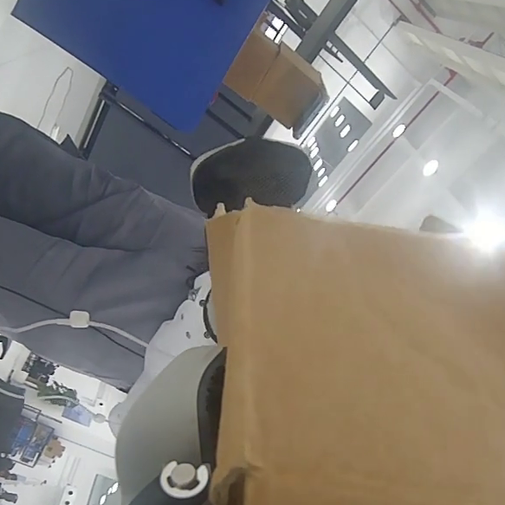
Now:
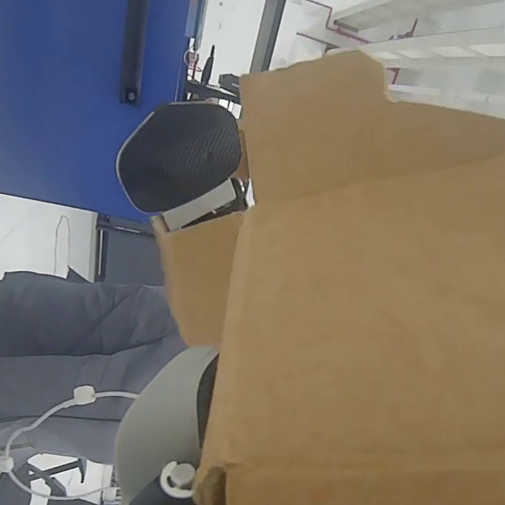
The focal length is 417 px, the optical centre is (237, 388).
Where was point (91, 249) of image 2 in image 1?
[86, 115]
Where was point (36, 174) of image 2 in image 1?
[81, 27]
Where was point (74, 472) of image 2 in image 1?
out of view
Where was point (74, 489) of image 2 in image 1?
out of view
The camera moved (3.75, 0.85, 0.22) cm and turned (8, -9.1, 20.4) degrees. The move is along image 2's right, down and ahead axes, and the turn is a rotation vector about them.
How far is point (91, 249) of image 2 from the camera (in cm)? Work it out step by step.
Same point in image 1: (86, 115)
Lens distortion: too large to triangulate
Estimated depth ≈ 437.9 cm
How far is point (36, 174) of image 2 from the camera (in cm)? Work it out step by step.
Same point in image 1: (81, 27)
Lens distortion: too large to triangulate
Estimated depth ≈ 50.9 cm
